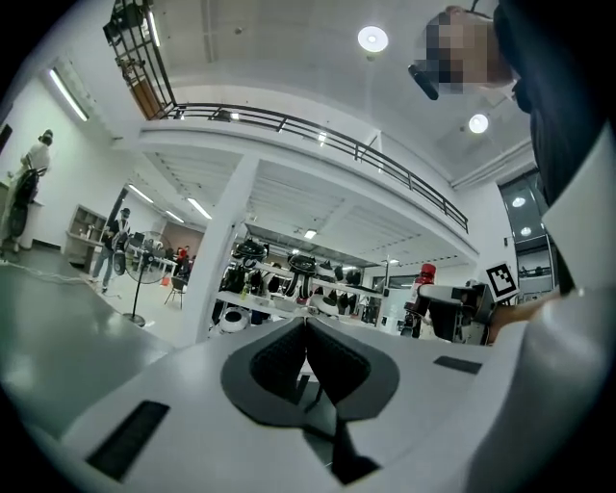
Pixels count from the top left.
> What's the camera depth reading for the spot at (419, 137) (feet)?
~8.2 feet.
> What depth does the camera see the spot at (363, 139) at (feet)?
~11.4 feet.
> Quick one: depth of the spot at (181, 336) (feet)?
~3.4 feet.
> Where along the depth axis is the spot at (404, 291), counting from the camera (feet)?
~14.7 feet.
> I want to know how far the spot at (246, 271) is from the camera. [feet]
~6.2 feet.
